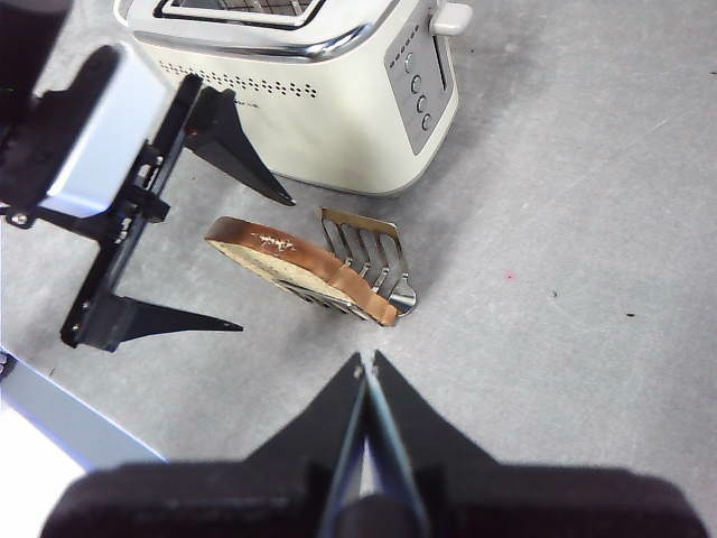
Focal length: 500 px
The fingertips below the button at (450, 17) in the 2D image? yes
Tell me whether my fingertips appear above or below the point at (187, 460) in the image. above
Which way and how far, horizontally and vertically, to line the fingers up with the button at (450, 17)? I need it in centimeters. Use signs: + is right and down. (6.1, -10.8)
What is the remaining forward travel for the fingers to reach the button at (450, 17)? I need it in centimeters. 30.7
